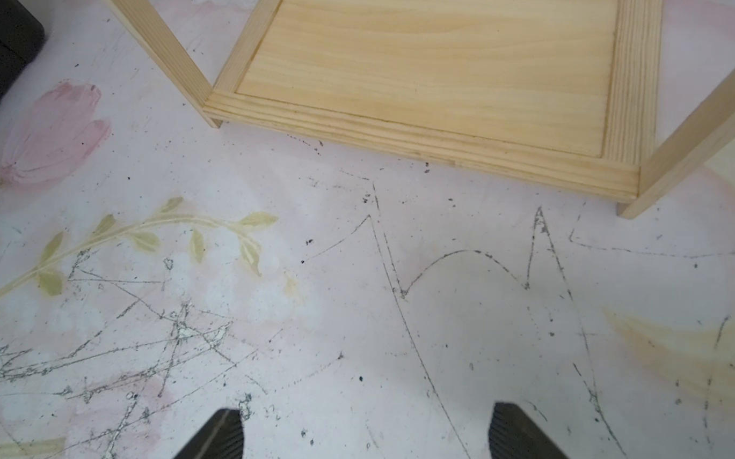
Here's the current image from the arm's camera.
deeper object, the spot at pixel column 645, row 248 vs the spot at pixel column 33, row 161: the spot at pixel column 33, row 161
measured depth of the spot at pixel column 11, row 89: 35.4 centimeters
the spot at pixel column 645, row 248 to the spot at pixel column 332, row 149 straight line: 20.6 centimeters
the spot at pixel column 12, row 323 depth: 26.0 centimeters
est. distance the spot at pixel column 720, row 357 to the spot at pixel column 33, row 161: 50.7 centimeters
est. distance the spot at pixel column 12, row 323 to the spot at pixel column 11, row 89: 23.9 centimeters
